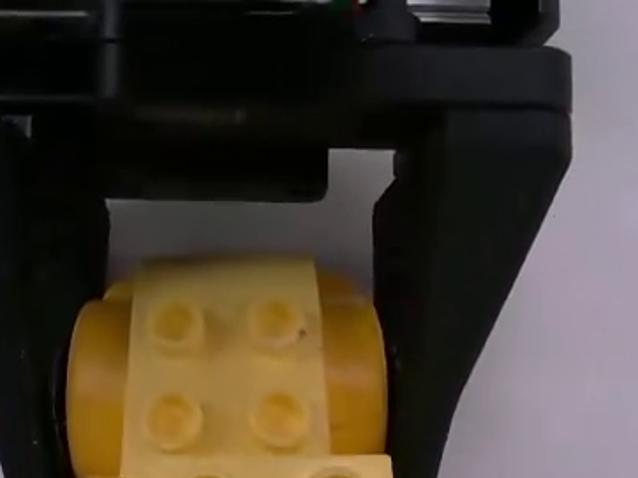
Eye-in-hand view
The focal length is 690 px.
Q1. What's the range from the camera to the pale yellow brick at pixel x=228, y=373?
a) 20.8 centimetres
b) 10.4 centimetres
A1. b)

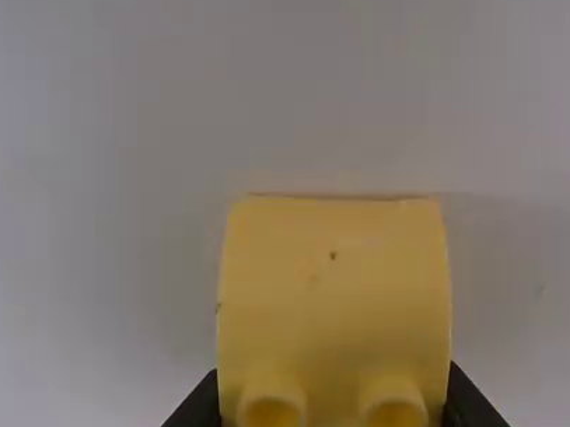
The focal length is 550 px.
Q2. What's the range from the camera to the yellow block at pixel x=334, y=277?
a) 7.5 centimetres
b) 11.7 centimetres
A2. a)

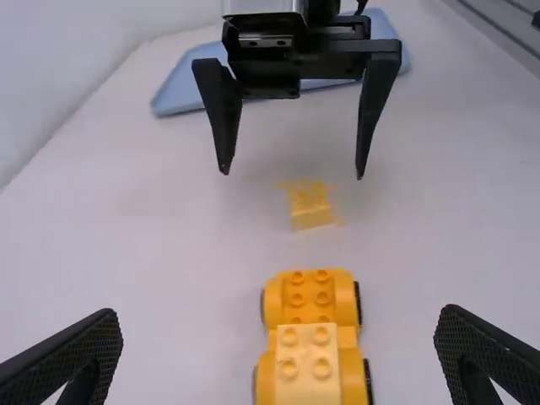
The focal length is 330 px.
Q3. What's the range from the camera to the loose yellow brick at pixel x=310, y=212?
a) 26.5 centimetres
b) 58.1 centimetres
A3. a)

